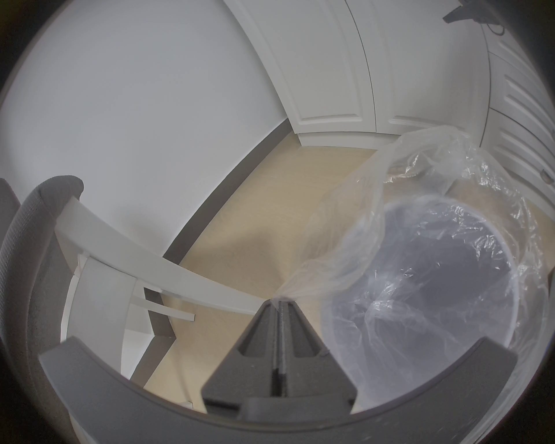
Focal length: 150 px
further back: the point at [314, 315] or the point at [244, 158]: point at [244, 158]
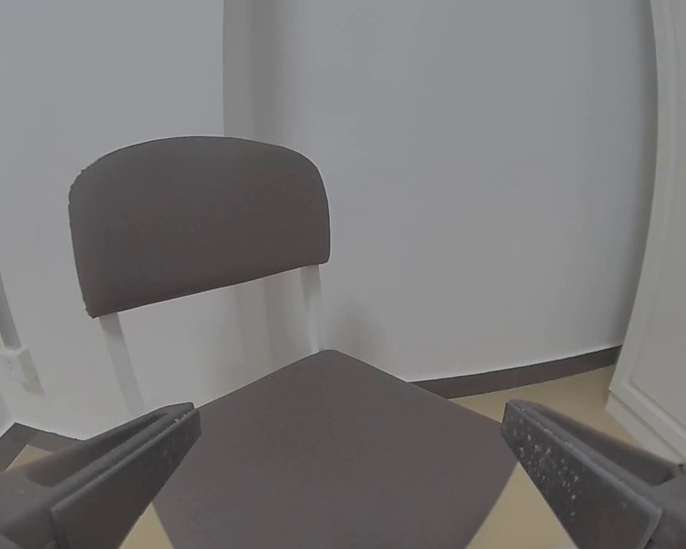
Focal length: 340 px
further back: the point at [361, 181] or the point at [539, 311]: point at [539, 311]
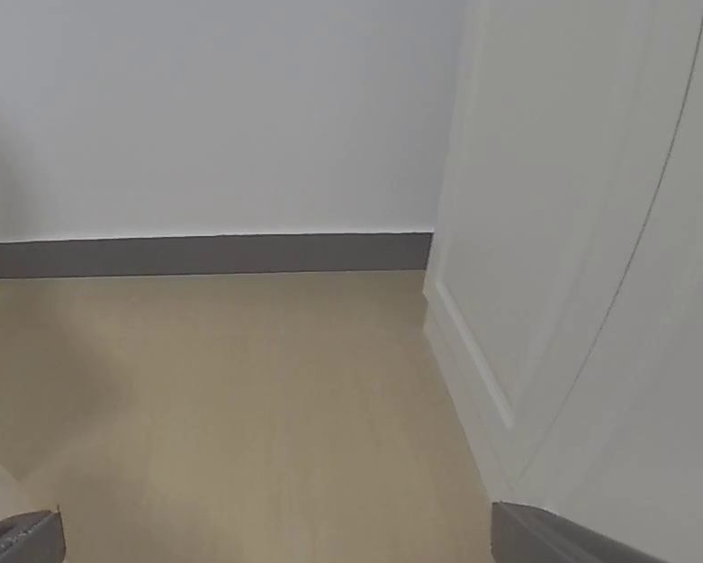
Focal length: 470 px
further back: the point at [454, 342] or the point at [284, 141]: point at [284, 141]
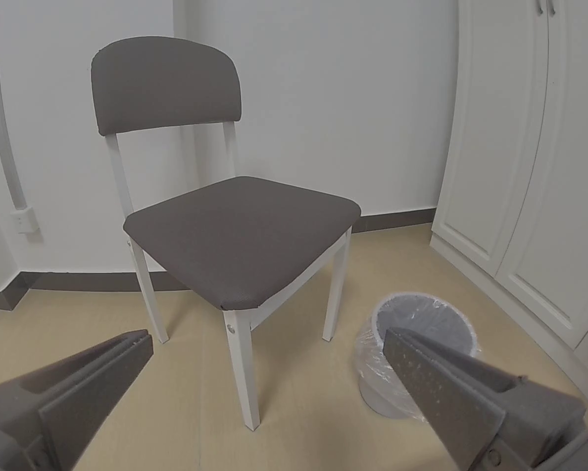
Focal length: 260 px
further back: the point at [221, 107] or the point at [193, 80]: point at [221, 107]
